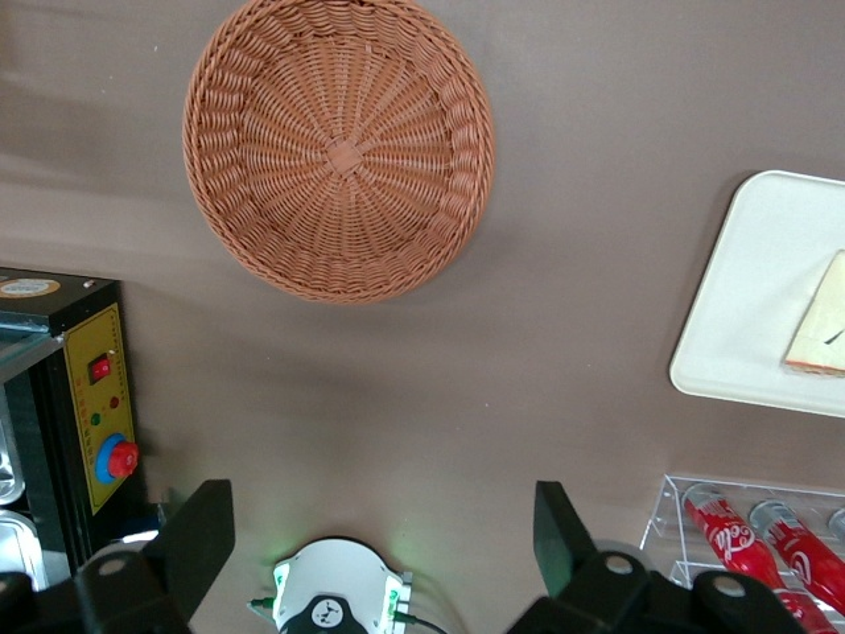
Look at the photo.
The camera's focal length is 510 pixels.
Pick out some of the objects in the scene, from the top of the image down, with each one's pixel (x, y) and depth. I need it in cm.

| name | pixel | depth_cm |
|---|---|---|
| round wicker basket | [341, 151] | 52.3 |
| white rectangular tray | [779, 237] | 55.3 |
| black and yellow machine | [73, 485] | 54.6 |
| red soda bottle | [726, 532] | 60.0 |
| clear plastic container | [677, 550] | 71.9 |
| red soda bottle | [813, 563] | 59.3 |

